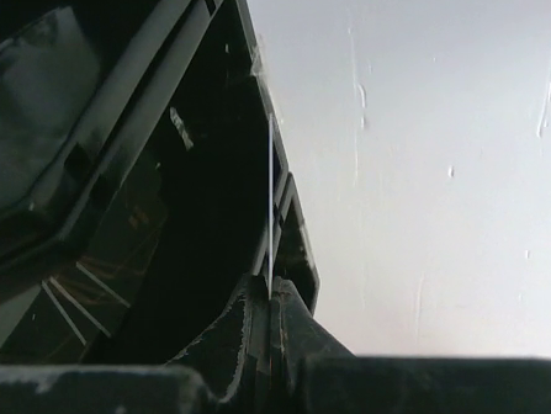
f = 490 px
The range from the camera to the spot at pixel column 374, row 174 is 15 in.
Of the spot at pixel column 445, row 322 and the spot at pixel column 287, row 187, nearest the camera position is the spot at pixel column 287, row 187.
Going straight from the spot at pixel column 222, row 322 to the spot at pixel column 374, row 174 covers 12 in.
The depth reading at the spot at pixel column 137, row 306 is 9 in.
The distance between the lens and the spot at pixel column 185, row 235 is 10 in.
